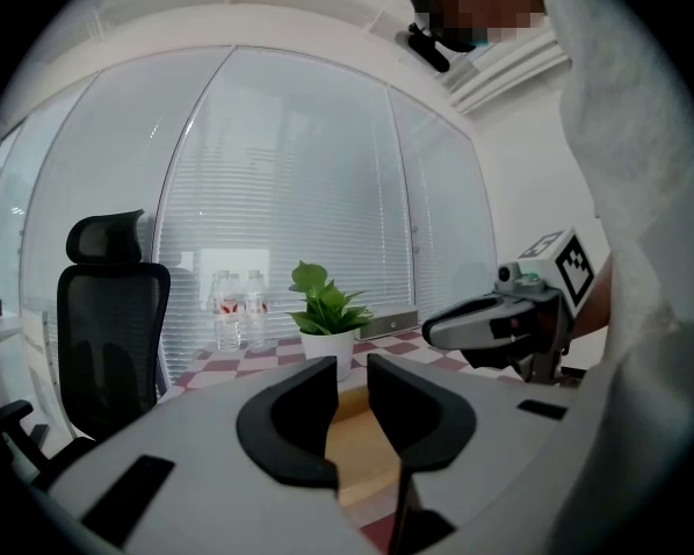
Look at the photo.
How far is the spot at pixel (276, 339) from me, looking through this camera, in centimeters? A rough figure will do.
55 centimeters, roughly.
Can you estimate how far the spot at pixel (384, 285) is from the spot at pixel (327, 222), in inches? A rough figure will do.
Approximately 14 inches.
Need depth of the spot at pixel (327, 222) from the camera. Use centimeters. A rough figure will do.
Its depth is about 68 centimeters.
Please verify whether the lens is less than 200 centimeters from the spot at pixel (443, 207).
Yes.
